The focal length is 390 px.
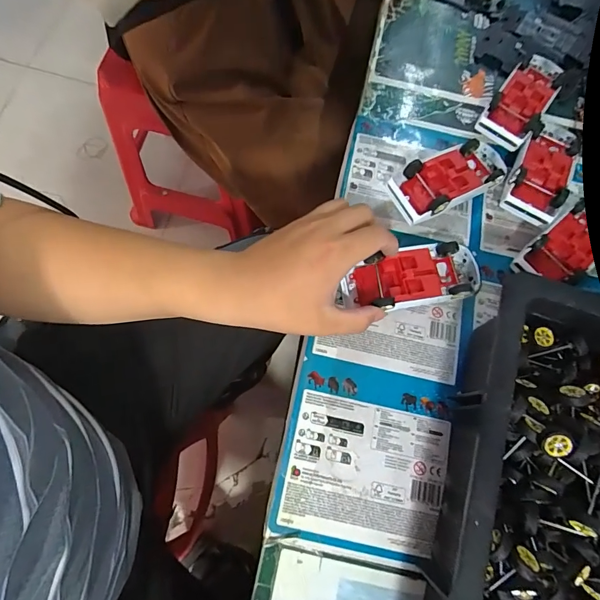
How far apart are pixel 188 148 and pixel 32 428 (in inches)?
23.02

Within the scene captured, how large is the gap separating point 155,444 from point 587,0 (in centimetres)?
74.8

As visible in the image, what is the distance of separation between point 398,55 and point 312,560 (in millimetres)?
542

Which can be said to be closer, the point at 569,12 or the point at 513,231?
the point at 513,231

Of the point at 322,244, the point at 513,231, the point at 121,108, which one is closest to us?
the point at 322,244

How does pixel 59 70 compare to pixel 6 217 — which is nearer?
pixel 6 217

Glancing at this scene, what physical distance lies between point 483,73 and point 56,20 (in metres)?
1.41

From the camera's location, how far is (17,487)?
0.812ft

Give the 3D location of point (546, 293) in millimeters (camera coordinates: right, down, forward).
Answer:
(181, -5, 284)

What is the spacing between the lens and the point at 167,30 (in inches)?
21.70

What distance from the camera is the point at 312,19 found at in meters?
0.68

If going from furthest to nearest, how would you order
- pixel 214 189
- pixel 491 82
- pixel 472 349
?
pixel 214 189
pixel 491 82
pixel 472 349

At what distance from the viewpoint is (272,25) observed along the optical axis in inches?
24.63

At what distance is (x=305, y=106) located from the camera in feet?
2.25

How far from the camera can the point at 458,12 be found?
1.623ft

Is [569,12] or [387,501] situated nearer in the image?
[387,501]

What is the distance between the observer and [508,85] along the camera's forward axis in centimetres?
42.1

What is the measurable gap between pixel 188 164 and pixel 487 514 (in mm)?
1088

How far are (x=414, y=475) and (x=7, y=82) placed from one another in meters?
1.66

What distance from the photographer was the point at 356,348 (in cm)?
35.8

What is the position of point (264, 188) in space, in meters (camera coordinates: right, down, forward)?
(-0.066, -0.206, 0.715)

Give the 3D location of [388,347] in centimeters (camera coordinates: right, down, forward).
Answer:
(8.3, 4.4, 36.0)

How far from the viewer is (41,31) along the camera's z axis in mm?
1263
